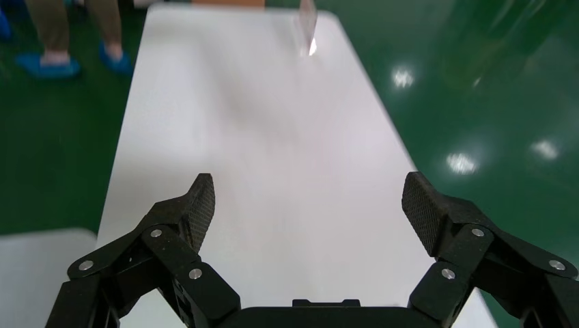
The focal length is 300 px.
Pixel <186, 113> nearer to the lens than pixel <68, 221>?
yep
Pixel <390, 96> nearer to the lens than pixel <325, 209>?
nope
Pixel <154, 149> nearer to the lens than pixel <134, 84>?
yep
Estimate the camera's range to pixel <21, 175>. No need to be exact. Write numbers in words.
one thousand three hundred twenty-one millimetres
